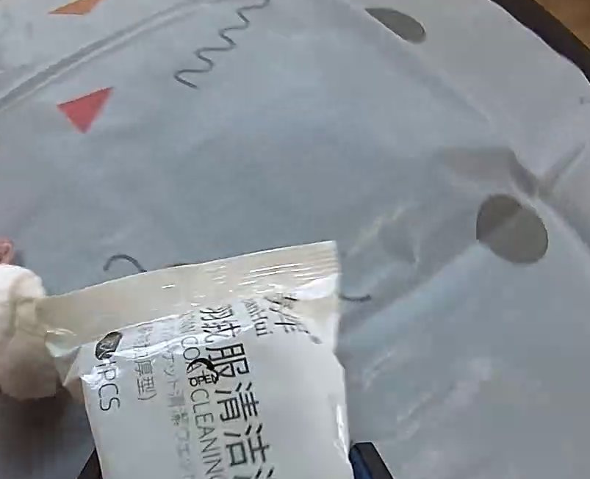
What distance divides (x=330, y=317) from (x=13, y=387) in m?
0.10

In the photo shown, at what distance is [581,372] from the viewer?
13.3 centimetres

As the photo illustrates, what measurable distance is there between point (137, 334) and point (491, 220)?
130 mm

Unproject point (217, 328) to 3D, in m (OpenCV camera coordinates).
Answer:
(-0.018, 0.020, 0.101)

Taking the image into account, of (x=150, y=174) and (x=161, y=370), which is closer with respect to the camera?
(x=161, y=370)

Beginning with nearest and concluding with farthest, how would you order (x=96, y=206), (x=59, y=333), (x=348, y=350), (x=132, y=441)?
(x=132, y=441) → (x=59, y=333) → (x=348, y=350) → (x=96, y=206)

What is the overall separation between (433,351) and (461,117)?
0.336 ft

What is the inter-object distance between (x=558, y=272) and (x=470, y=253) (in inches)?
1.48

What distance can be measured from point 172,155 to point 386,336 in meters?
0.10

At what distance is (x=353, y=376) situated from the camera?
5.26 inches

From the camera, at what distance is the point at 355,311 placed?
0.470 feet

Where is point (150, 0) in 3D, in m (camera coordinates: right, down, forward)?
(-0.073, -0.138, 0.219)

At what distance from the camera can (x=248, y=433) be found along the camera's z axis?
84 millimetres

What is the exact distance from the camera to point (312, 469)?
81 mm

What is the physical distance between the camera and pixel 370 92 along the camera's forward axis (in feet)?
0.61

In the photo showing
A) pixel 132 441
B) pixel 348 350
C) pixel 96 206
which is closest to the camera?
pixel 132 441

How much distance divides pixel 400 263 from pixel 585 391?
83 mm

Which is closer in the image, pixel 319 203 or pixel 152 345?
pixel 152 345

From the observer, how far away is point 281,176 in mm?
166

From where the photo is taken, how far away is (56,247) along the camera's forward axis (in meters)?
0.15

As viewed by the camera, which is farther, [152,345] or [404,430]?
[404,430]

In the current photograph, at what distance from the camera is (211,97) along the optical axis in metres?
0.18

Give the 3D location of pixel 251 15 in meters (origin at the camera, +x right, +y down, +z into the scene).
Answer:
(-0.018, -0.116, 0.210)
